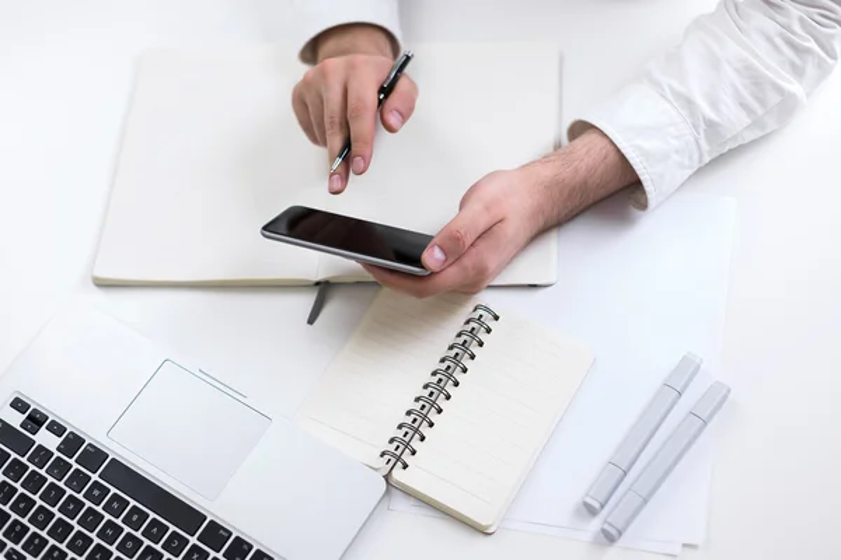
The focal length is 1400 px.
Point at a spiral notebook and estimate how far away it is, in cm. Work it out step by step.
Location: (446, 399)
Endpoints: (311, 396), (566, 402)
Apparent size = √((566 − 311)² + (402 − 396)²) = 255 px
Real size ≈ 20.0 cm
Distance from the camera = focal length × real size / apparent size = 1400 × 20.0 / 255 = 109.8 cm
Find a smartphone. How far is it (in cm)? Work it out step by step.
Location: (351, 238)
Endpoints: (269, 221), (422, 254)
Apparent size = √((422 − 269)² + (254 − 221)²) = 157 px
Real size ≈ 12.2 cm
Distance from the camera = focal length × real size / apparent size = 1400 × 12.2 / 157 = 108.8 cm
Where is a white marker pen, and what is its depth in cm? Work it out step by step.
Location: (641, 433)
Endpoints: (587, 510), (695, 356)
Apparent size = √((695 − 587)² + (510 − 356)²) = 188 px
Real size ≈ 14.4 cm
Distance from the camera = focal length × real size / apparent size = 1400 × 14.4 / 188 = 107.2 cm
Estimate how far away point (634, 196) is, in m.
1.181
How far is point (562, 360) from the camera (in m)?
1.108
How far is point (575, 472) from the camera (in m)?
1.071
